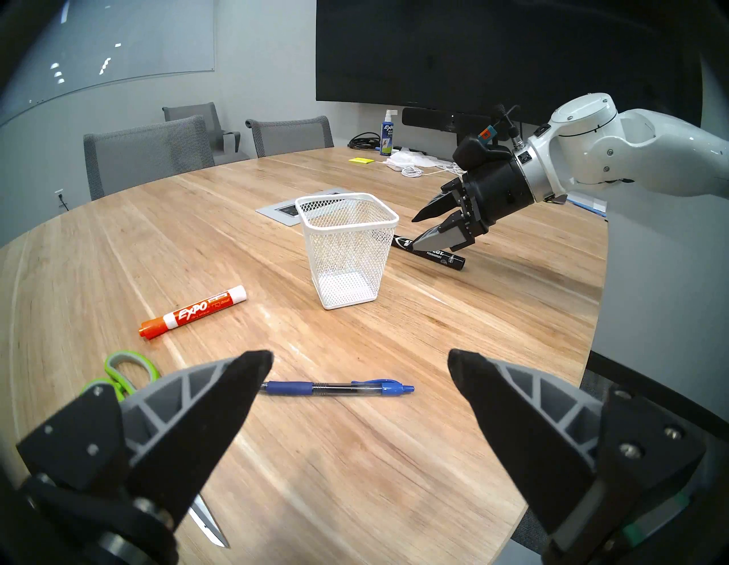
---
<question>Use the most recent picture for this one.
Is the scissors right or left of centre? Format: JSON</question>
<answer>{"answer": "left"}</answer>
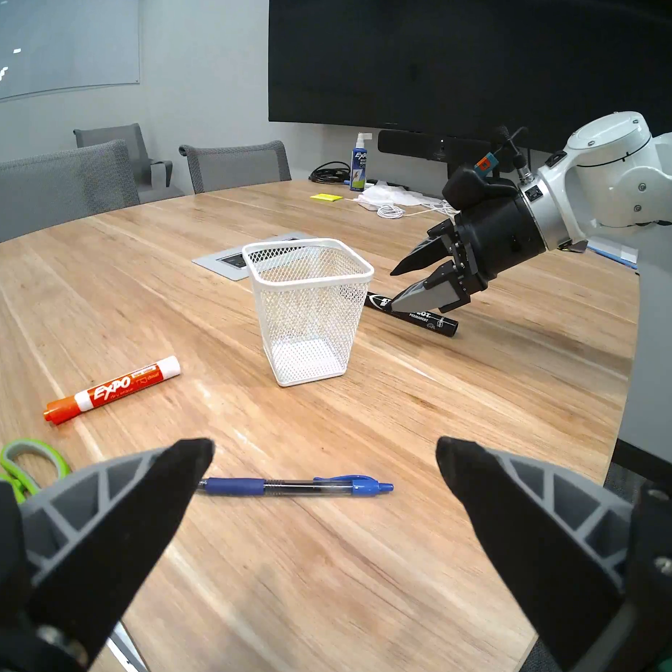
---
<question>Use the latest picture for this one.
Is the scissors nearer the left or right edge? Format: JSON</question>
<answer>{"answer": "left"}</answer>
